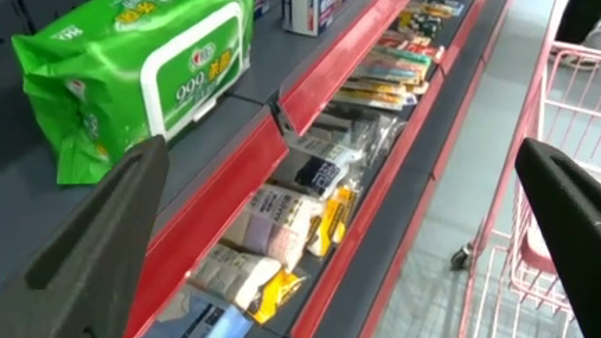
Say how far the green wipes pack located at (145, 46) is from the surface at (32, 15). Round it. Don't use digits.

thirty-three centimetres

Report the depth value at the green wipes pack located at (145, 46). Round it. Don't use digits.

thirty centimetres

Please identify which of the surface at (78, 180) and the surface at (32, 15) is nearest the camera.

the surface at (78, 180)

